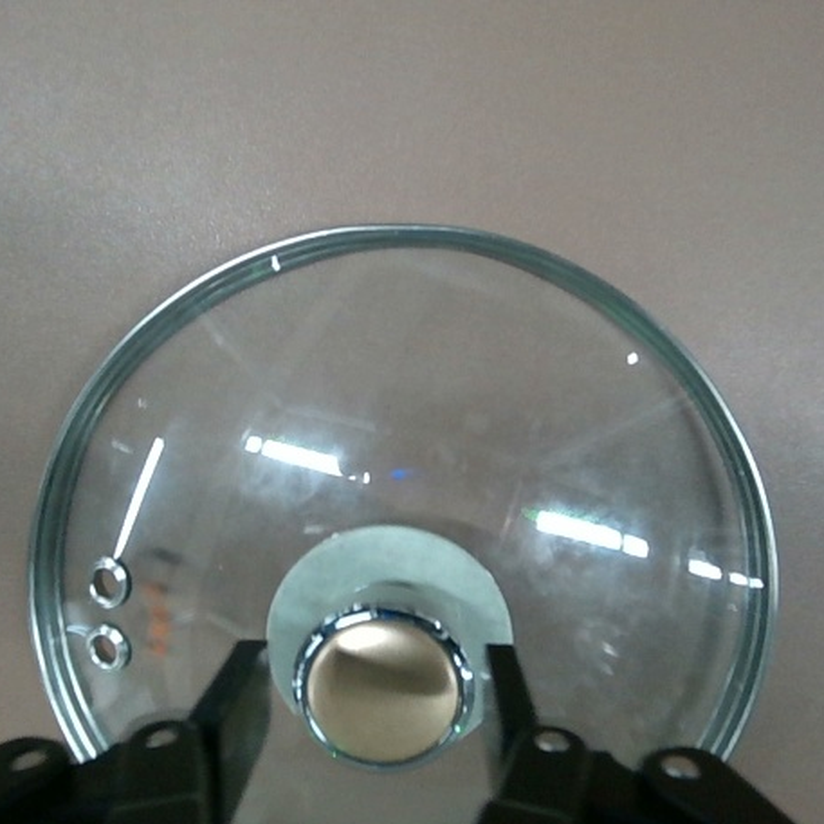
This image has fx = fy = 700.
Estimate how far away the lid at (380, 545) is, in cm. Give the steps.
True size ≈ 23.7 cm
Opposite edges: (44, 677), (727, 410)
Apparent size = √((727 - 44)² + (677 - 410)²) = 733 px
Distance = focal length × true size / apparent size = 700 × 23.7 / 733 = 22.6 cm
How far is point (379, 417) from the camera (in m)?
0.220
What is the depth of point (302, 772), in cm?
23.9
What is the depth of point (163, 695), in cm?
23.5
